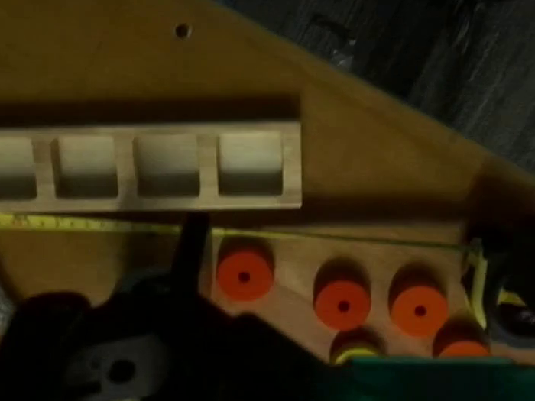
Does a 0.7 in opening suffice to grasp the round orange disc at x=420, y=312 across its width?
no

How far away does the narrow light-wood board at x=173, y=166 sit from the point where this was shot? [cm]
34.4

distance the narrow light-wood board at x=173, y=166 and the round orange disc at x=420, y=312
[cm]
18.0

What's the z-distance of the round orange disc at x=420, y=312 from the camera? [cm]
35.3

